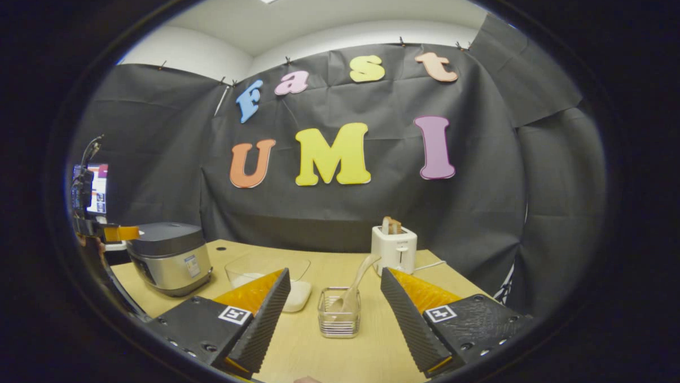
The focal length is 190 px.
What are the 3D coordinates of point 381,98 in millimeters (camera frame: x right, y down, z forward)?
(204, -507, 779)

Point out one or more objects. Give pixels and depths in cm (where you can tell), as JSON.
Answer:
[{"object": "wooden spoon", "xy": [357, 280]}, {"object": "chopstick holder", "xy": [340, 320], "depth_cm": 24.6}, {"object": "clear rice container", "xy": [266, 271]}, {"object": "toaster", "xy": [394, 247], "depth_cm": 52.8}]

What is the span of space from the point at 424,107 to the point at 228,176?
1146 millimetres

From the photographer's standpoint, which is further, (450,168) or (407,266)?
(450,168)

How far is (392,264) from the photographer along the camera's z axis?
20.57 inches

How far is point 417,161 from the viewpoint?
70.6 centimetres

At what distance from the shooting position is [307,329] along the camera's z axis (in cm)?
27.3

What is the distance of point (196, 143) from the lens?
0.951 metres

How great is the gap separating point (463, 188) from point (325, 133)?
683mm

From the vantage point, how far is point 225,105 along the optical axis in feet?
3.532

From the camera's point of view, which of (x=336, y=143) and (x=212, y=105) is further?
(x=212, y=105)

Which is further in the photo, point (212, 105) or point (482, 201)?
point (212, 105)

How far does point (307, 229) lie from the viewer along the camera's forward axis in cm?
84.4

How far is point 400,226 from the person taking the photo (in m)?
0.615

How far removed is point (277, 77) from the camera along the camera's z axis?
3.320 ft

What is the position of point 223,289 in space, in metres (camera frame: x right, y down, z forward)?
(-0.338, 0.318, 0.388)

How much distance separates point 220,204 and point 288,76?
1038mm

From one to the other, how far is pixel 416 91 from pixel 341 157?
524 millimetres
